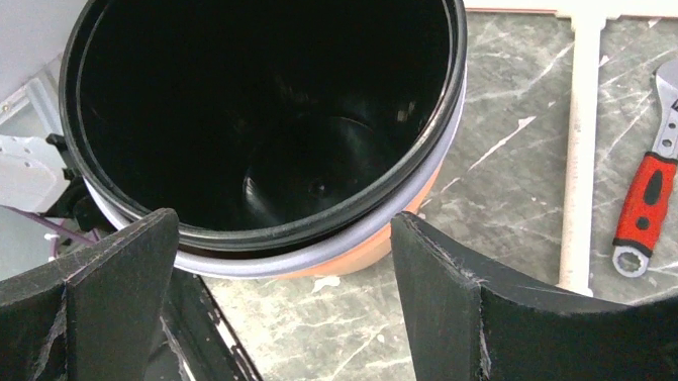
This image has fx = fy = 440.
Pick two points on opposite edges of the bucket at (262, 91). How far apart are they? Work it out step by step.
Real span ≈ 23.1 cm
Edges: (61, 101), (462, 101)
Span in the image = 462 - 61 = 401 px
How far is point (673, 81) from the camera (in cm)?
47.2
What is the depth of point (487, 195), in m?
0.49
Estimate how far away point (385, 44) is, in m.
0.34
